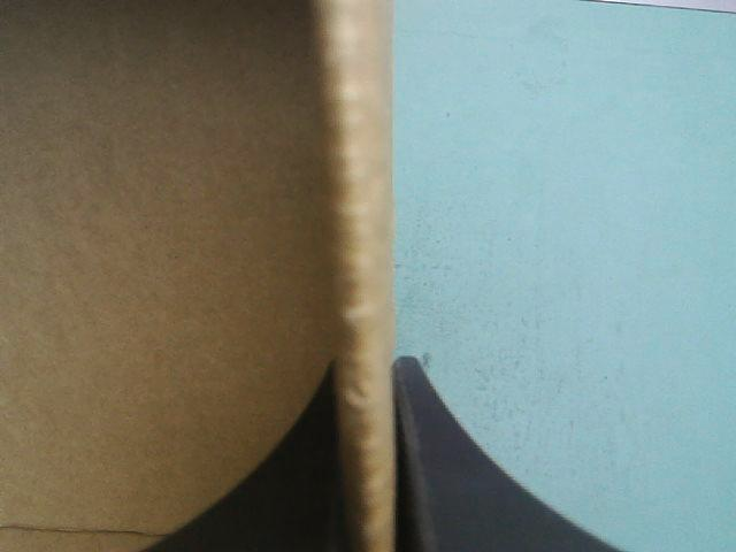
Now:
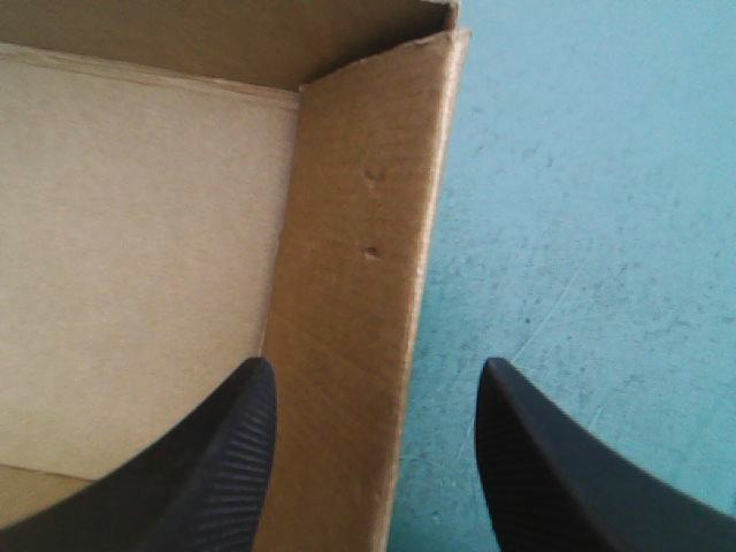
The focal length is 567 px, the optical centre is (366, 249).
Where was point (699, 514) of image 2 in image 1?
on the gripper
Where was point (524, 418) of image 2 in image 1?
on the gripper
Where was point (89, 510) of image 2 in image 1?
on the gripper
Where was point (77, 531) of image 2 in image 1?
on the gripper
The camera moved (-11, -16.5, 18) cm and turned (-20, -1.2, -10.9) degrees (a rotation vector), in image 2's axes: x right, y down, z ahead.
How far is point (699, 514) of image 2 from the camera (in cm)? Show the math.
In image 1: it moves with the camera, so can't triangulate
Depth ≈ 6.7 cm
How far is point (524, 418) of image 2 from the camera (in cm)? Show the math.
In image 1: it moves with the camera, so can't triangulate
Depth ≈ 9.3 cm
